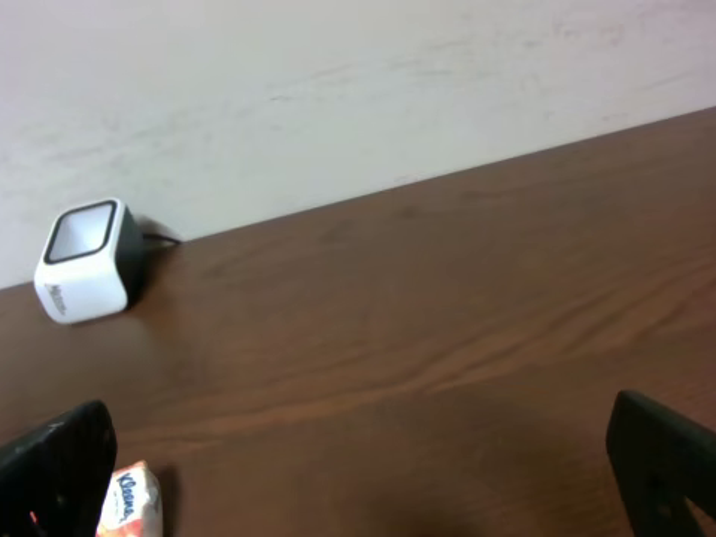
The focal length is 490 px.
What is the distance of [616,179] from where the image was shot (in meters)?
0.50

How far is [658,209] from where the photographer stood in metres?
0.43

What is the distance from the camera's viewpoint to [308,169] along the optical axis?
57.2 centimetres

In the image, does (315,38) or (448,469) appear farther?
(315,38)

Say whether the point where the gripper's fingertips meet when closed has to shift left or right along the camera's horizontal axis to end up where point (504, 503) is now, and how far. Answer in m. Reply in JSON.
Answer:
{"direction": "right", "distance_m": 0.074}

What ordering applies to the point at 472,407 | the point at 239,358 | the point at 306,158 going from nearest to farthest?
the point at 472,407 < the point at 239,358 < the point at 306,158

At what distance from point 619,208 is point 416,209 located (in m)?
0.20

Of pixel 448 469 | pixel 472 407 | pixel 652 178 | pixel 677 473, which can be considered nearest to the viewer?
pixel 677 473

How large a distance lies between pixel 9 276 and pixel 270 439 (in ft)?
1.61

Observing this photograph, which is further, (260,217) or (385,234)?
(260,217)

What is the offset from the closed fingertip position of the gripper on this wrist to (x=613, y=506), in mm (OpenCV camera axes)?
(122, 78, 134)

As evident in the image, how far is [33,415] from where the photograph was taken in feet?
1.26

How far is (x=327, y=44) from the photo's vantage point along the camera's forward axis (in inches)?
19.91

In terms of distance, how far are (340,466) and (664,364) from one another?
203mm

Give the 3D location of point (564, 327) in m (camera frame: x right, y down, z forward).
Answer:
(0.143, 0.041, 0.336)

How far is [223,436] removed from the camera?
1.053 ft

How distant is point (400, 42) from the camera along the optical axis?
20.21 inches

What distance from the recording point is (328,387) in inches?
13.32

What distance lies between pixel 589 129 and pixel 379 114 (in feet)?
0.85

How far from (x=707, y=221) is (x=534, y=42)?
26.3 cm

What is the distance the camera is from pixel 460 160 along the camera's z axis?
58.9 cm

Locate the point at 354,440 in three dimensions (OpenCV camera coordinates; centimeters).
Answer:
(-0.2, 10.5, 29.5)

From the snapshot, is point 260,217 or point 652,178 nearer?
point 652,178

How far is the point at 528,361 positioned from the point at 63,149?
52.6 cm

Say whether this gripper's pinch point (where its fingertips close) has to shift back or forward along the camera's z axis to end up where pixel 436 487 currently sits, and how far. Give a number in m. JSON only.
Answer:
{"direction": "forward", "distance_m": 0.163}

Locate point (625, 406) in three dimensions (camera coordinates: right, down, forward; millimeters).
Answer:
(50, 26, 90)

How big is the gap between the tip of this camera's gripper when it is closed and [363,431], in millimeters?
215
